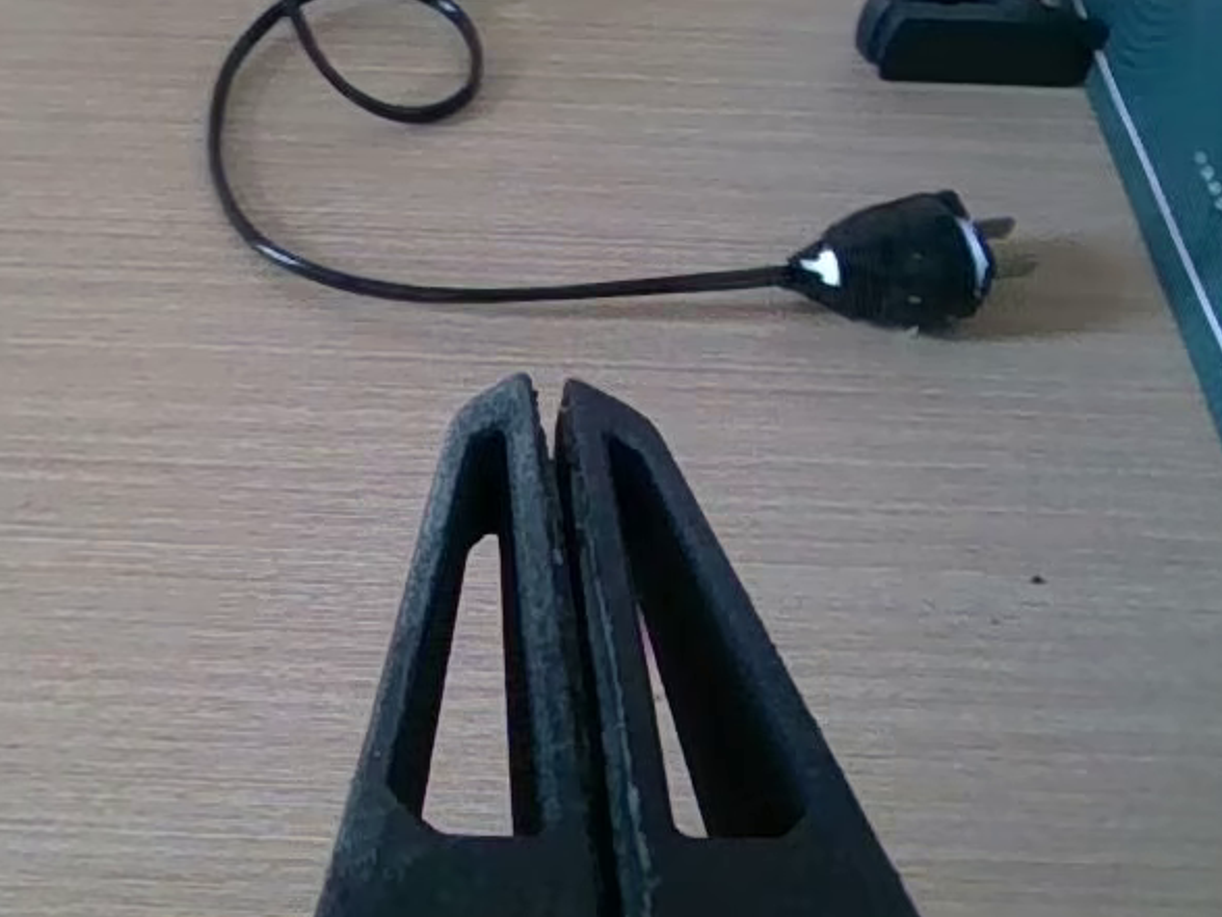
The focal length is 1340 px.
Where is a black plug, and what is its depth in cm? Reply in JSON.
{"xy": [896, 265], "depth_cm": 33.9}
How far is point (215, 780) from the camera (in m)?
0.267
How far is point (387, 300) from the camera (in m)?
0.345
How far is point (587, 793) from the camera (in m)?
0.086
